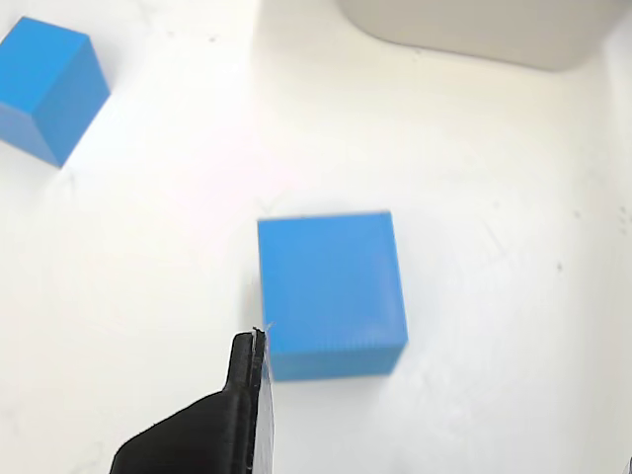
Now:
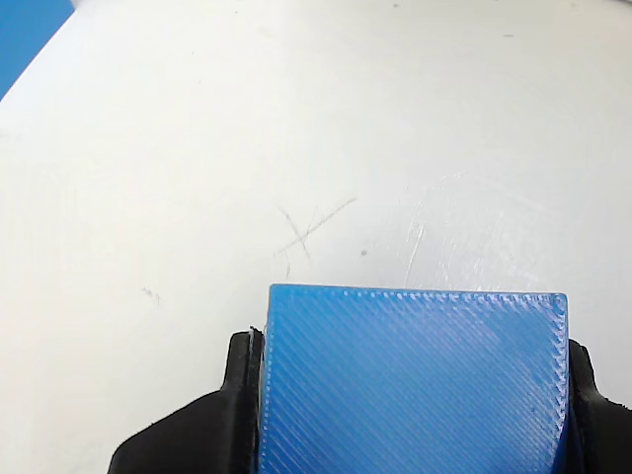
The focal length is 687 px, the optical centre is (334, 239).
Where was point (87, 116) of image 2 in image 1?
[125, 166]
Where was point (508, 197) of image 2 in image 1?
[356, 182]
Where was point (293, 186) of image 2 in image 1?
[243, 190]
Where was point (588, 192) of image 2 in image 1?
[402, 173]
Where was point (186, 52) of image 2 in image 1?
[175, 126]
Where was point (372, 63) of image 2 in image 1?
[278, 121]
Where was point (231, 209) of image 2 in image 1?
[212, 205]
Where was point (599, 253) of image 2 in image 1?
[411, 204]
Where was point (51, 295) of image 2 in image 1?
[120, 261]
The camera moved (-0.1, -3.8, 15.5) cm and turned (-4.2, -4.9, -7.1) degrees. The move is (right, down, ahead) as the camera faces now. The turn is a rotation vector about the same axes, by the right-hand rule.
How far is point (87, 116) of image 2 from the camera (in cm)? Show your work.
In image 1: (125, 166)
Lens distortion: too large to triangulate
Estimated depth ≈ 17.7 cm
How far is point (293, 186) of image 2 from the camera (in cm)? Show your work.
In image 1: (243, 190)
Lens distortion: small
Corrected for the turn = (243, 190) rotated by (4.2, 4.9, 7.1) degrees = (311, 132)
Parallax in y = 132 - 186 = -54 px
Pixels from centre = 132 - 239 = -107 px
Depth = (focal length · move down - pixels from centre · move ahead) / parallax = (687 · (-3.8) - (-107) · 15.5) / (-54) = (-2610.6 - (-1658.5)) / (-54) = -952.1 / (-54) = 17.6 cm
